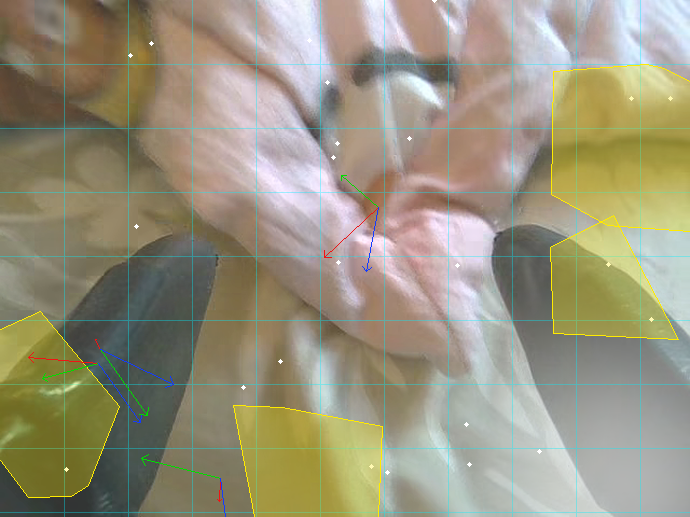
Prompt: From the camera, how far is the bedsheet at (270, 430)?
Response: about 14.4 cm

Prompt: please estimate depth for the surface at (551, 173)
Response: about 18.7 cm

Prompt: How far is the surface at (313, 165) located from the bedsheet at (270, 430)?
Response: about 8.8 cm

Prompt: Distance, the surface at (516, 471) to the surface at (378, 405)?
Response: about 5.3 cm

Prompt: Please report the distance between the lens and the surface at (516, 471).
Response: about 14.7 cm

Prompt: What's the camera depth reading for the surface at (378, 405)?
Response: about 14.7 cm

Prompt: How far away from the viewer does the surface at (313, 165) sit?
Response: about 13.9 cm

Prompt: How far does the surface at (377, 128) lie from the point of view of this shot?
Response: about 14.5 cm

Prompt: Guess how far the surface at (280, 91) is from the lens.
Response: about 13.1 cm

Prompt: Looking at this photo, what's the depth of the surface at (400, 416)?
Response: about 14.8 cm

